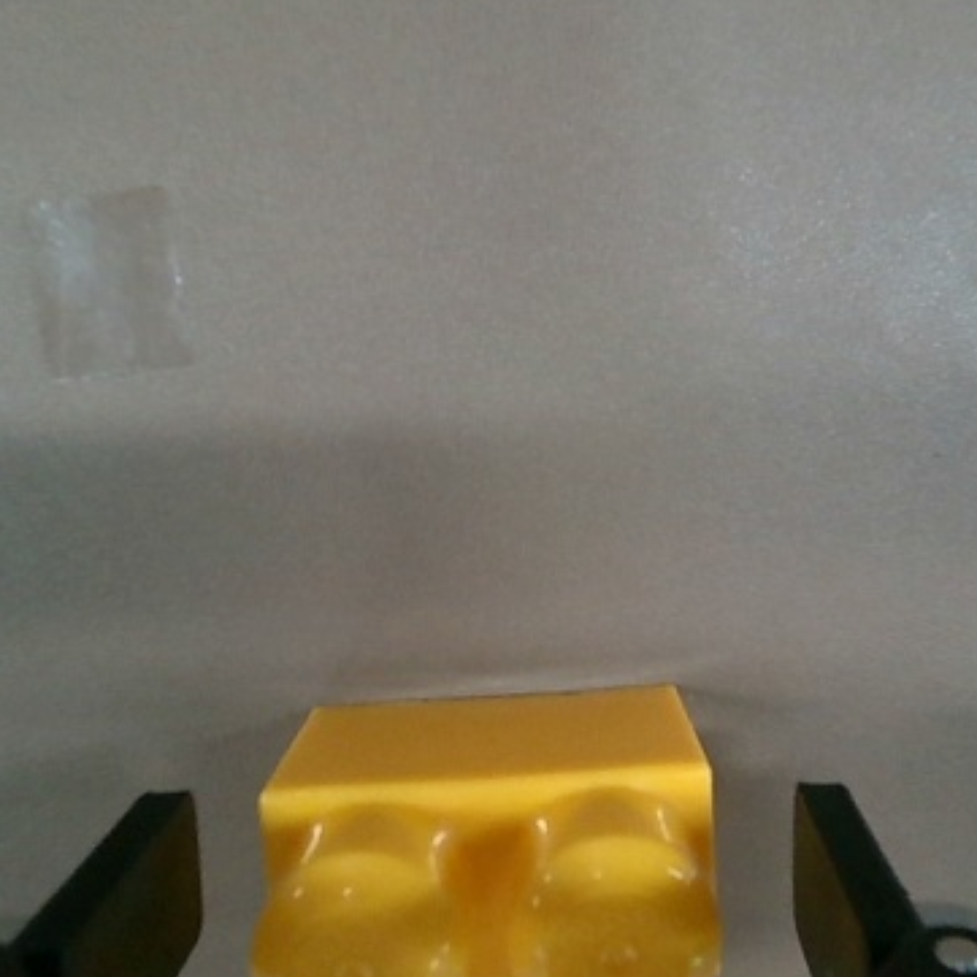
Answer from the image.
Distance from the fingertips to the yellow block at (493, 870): 21 millimeters.
